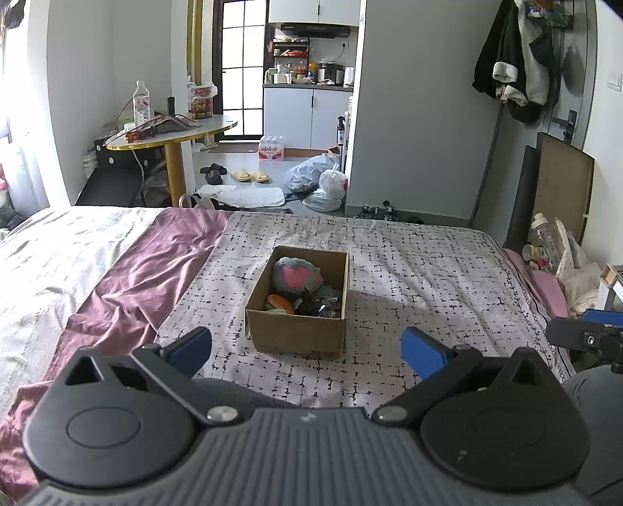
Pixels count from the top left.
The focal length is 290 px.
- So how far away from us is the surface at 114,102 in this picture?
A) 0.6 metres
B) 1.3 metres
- B
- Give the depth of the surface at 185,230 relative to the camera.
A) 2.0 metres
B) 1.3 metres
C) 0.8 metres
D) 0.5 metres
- C
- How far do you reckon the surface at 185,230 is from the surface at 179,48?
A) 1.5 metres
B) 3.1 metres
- A
